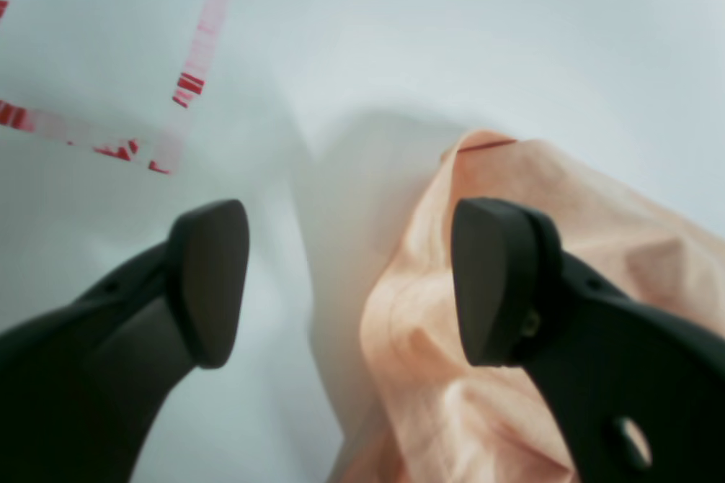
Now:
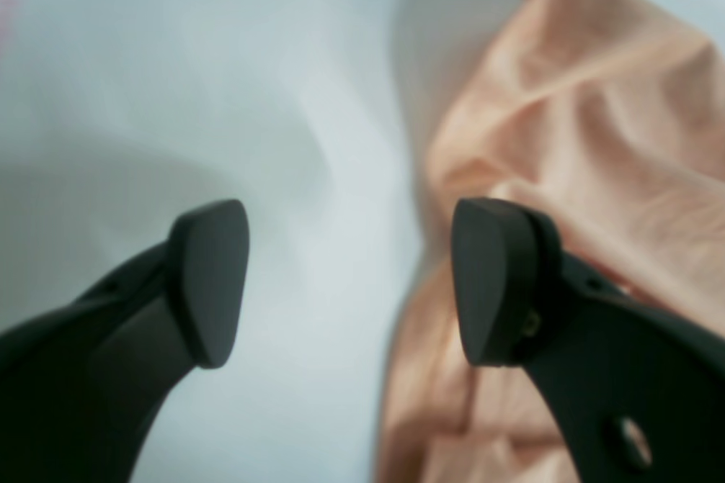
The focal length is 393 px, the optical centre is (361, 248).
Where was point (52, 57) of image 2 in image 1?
[261, 37]
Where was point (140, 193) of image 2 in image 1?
[322, 161]
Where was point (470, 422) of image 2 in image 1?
hidden
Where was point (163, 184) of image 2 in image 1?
[341, 156]
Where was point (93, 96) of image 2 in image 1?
[290, 74]
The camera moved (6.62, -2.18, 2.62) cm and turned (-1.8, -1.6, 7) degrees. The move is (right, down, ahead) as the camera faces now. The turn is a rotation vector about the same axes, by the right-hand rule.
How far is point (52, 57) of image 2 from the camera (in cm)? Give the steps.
In image 1: (261, 37)
Lens distortion: small
Without the rotation = (261, 37) rotated by (1.8, 1.6, -7) degrees = (245, 36)
Parallax in x = 245 − 52 = 193 px
Pixels from centre = 245 − 361 = -116 px
Depth = (focal length × move right − pixels from centre × move ahead) / parallax = (393 × 6.62 − (-116) × 2.62) / 193 = (2601.66 − (-303.92)) / 193 = 2905.58 / 193 = 15.1 cm
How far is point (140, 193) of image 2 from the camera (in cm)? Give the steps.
In image 1: (322, 161)
Lens distortion: small
Without the rotation = (322, 161) rotated by (1.8, 1.6, -7) degrees = (322, 153)
Parallax in x = 322 − 140 = 182 px
Pixels from centre = 322 − 361 = -39 px
Depth = (focal length × move right − pixels from centre × move ahead) / parallax = (393 × 6.62 − (-39) × 2.62) / 182 = (2601.66 − (-102.18)) / 182 = 2703.84 / 182 = 14.9 cm
